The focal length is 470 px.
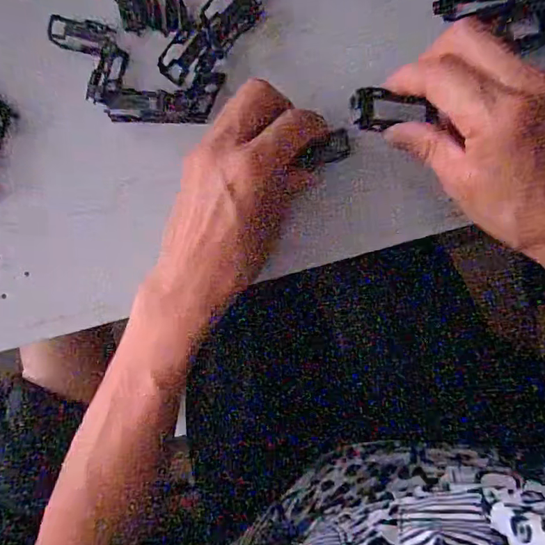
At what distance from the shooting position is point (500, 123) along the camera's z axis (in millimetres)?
212

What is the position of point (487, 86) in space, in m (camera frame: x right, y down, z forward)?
(0.098, -0.085, 0.213)

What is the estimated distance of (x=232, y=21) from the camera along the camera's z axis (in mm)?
296

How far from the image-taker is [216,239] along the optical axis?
24.4cm

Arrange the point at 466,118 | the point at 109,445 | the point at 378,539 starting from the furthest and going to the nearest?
1. the point at 109,445
2. the point at 378,539
3. the point at 466,118

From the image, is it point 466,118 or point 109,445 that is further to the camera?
point 109,445

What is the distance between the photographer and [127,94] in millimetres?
299

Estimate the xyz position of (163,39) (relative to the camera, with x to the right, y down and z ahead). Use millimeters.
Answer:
(-71, -151, 300)

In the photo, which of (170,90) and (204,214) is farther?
(170,90)

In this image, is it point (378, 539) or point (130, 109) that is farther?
point (130, 109)

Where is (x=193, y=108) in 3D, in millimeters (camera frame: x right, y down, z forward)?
(-50, -104, 296)

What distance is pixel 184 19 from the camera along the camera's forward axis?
0.981 feet

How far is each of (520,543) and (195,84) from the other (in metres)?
0.304

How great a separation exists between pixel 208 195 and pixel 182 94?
0.097 meters

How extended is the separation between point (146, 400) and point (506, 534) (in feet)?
0.634

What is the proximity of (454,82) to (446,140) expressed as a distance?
1.25 inches

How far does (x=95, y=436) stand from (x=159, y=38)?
0.249 meters

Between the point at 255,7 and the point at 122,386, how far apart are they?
24.7 centimetres

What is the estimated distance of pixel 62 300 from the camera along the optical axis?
0.448 metres

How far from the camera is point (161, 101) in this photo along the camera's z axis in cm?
29.8

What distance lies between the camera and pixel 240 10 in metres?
0.296

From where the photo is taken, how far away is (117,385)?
0.277 meters

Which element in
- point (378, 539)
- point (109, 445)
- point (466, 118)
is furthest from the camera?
point (109, 445)
